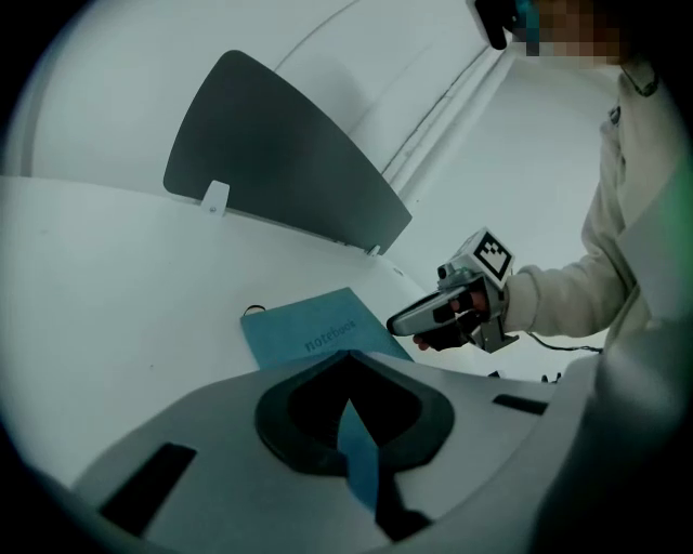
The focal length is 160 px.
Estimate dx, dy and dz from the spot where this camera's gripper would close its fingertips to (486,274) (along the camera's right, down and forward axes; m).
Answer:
(0.164, -0.052, 0.057)

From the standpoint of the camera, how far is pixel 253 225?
301mm

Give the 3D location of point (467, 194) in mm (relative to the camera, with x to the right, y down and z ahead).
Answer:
(625, -415, 696)

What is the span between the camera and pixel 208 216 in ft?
0.736

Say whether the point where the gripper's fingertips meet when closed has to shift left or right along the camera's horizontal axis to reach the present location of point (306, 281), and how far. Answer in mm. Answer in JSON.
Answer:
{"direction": "left", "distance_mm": 77}

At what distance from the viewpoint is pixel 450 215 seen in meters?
0.749

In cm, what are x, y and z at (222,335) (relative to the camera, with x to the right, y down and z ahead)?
(-11.2, 5.6, 12.0)

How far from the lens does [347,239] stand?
0.553m

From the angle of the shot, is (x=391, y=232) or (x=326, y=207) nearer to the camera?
(x=326, y=207)

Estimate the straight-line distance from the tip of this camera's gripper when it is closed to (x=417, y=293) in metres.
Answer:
0.676

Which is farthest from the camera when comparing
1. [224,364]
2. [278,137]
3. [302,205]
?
[302,205]

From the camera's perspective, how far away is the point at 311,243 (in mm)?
413

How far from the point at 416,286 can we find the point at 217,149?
2.979 feet

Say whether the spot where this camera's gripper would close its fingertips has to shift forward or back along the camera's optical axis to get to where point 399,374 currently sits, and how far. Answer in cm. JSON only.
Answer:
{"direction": "back", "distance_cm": 4.3}

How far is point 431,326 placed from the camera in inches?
7.01

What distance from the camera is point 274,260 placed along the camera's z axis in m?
0.259

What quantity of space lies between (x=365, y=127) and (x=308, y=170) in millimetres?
311

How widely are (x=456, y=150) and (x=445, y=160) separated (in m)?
0.109

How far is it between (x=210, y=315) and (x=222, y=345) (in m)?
0.033

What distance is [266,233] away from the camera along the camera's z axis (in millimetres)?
312

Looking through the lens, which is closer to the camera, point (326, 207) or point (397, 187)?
point (326, 207)

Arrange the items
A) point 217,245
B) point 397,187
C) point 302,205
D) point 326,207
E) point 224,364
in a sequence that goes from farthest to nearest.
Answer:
point 397,187, point 326,207, point 302,205, point 217,245, point 224,364

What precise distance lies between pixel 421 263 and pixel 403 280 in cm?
20.8

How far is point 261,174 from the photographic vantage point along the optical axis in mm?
253

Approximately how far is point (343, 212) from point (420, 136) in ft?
1.599

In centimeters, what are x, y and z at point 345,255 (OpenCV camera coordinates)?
(-0.6, -5.5, 51.3)

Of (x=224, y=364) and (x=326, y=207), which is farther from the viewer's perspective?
(x=326, y=207)
